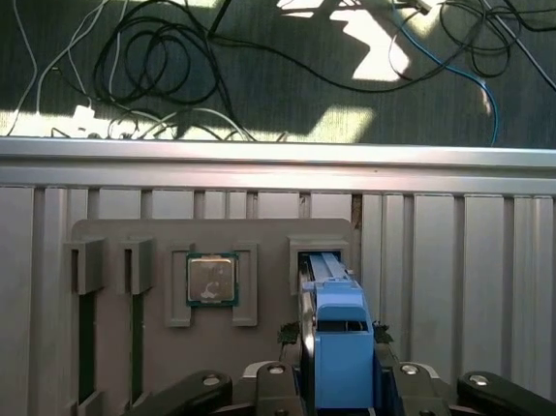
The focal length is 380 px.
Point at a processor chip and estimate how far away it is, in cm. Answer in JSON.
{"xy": [211, 272], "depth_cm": 26.7}
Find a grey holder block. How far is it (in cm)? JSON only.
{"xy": [246, 310], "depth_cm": 27.1}
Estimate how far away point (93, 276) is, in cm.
26.2
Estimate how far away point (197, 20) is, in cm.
110.6
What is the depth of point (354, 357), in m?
0.13
